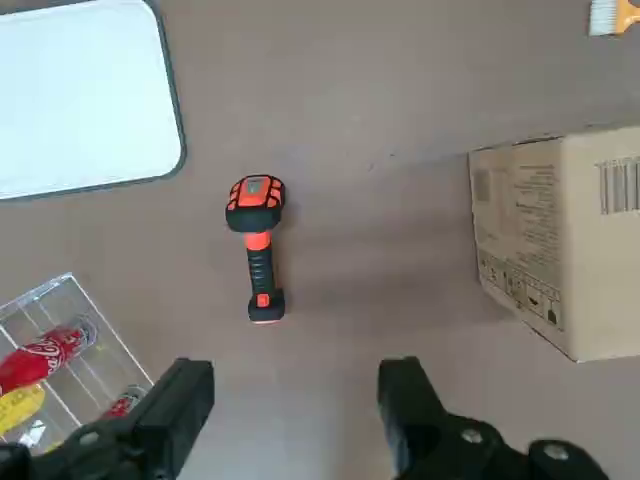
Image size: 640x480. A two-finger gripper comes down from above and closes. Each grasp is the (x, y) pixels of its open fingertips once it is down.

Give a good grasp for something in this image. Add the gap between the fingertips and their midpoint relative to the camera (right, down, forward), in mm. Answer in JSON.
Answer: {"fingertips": [[242, 251], [281, 245]], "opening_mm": 53, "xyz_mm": [-82, 6, 520]}

